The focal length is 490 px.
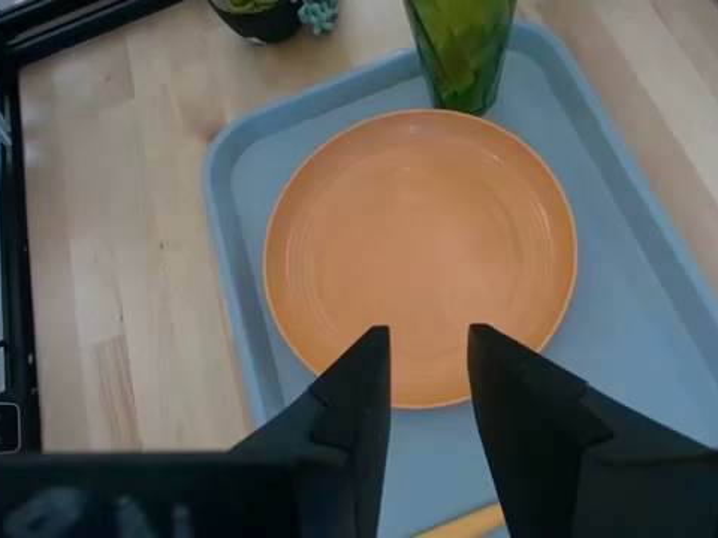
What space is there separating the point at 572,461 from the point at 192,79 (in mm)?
566

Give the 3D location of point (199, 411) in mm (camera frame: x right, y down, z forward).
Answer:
(-135, 122, 419)

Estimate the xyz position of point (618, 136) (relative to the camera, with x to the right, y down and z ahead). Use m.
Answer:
(0.216, -0.110, 0.391)

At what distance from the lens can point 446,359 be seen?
375 mm

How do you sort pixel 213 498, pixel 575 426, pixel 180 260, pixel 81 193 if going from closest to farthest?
pixel 213 498
pixel 575 426
pixel 180 260
pixel 81 193

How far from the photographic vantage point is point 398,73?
1.527ft

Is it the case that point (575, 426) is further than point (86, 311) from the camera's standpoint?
No

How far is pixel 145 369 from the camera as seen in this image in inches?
17.42

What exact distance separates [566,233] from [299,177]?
0.739 ft

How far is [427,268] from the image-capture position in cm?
40.1

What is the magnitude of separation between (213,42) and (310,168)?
233 mm

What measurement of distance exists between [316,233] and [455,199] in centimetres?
12.3

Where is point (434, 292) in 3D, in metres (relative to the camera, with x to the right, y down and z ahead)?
(0.062, 0.019, 0.394)

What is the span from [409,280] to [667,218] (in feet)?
0.680

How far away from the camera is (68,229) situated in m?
0.511

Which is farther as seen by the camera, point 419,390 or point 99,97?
point 99,97

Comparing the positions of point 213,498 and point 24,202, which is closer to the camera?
point 213,498

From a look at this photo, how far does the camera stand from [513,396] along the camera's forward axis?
0.079 m

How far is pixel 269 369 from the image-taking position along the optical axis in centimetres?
40.4

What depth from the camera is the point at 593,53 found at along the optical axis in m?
0.439

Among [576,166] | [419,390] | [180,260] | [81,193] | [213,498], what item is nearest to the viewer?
[213,498]

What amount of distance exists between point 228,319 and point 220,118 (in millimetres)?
215

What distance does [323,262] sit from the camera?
418 millimetres
